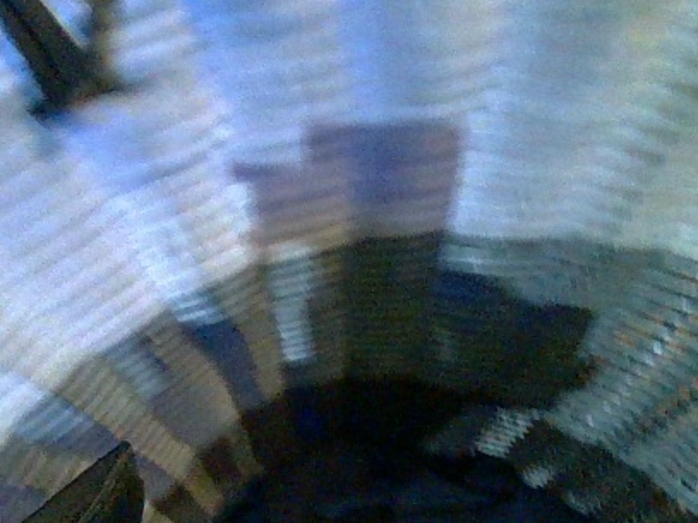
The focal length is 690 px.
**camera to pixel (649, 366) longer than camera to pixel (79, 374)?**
yes

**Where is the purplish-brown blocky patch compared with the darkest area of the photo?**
The purplish-brown patch is above the darkest area.

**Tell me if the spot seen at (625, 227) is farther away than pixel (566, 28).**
yes

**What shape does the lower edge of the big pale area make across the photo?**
A broad, uneven arch

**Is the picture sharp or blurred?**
The picture is heavily blurred.

